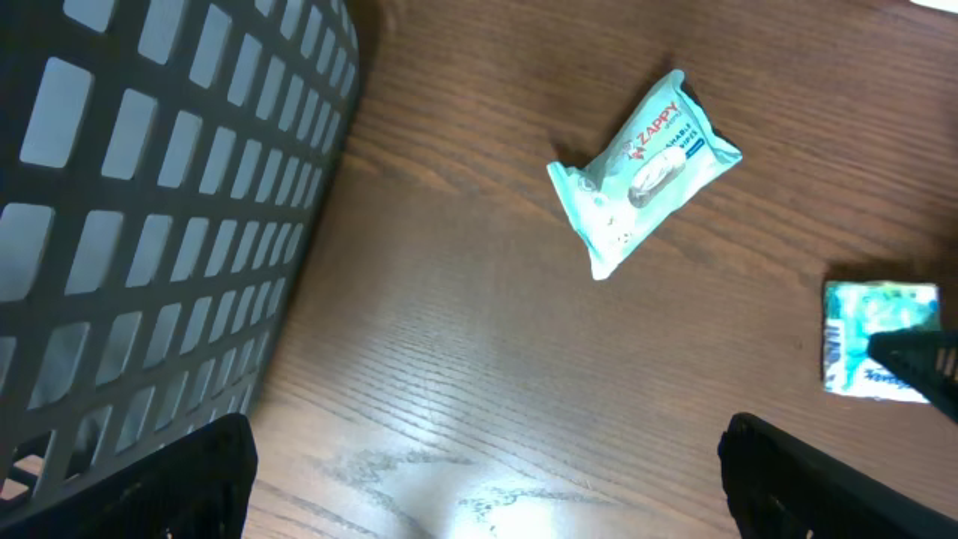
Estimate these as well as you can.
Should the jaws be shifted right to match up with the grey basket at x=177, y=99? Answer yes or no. no
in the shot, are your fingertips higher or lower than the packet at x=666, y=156 lower
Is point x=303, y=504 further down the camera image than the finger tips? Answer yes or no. yes
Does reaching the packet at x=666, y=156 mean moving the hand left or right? right
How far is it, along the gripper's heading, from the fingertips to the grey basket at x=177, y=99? 9.5cm
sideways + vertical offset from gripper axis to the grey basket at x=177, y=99 left 10.0cm; up 5.3cm
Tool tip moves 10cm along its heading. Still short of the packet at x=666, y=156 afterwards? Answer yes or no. yes
